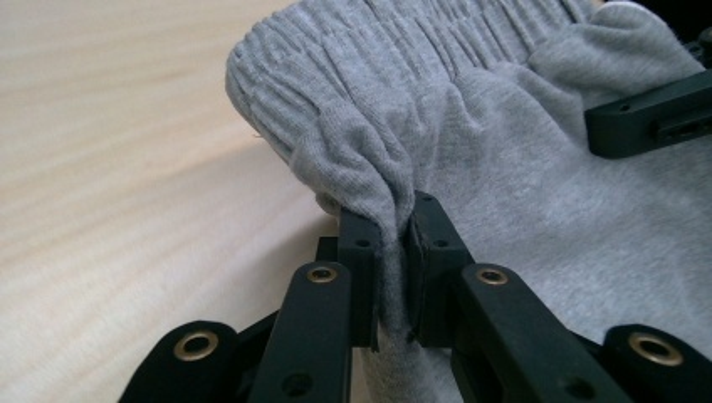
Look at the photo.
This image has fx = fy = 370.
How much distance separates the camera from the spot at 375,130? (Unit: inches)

4.3 inches

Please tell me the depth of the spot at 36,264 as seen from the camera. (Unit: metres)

0.154 metres

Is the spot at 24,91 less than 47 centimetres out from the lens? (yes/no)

yes

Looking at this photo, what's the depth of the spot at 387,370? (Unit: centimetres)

8.8 centimetres

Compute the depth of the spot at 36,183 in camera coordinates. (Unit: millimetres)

173 millimetres

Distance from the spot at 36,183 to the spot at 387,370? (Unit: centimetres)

18.8 centimetres

